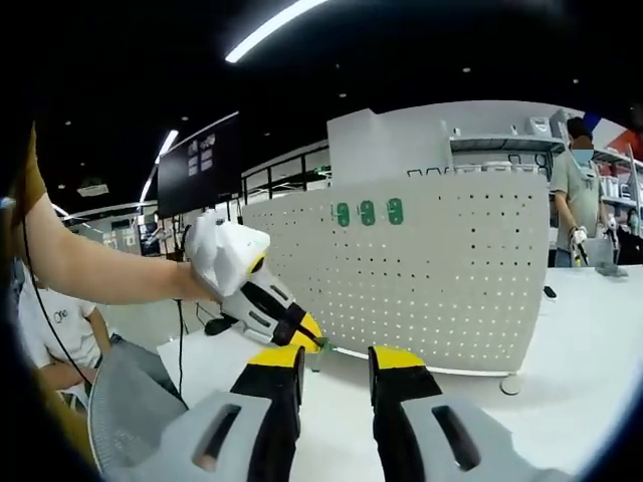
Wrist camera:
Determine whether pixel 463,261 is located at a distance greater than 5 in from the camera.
Yes
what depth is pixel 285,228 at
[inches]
19.3 in
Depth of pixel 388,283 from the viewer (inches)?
14.7 in
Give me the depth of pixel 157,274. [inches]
6.8 in
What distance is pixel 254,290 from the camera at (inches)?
9.2 in
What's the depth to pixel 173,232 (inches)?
126.8 in
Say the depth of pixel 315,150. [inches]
155.2 in
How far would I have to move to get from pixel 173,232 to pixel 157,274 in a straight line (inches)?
165.2 in
